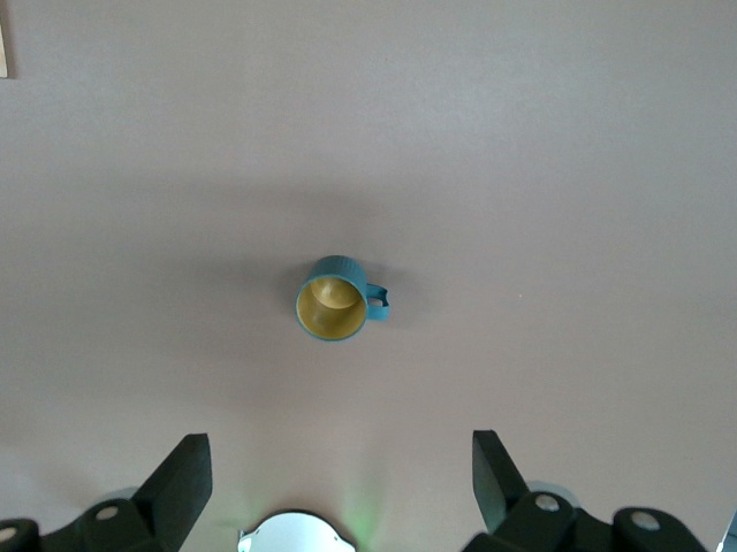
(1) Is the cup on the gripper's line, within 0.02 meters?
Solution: no
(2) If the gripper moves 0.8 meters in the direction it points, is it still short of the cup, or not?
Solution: no
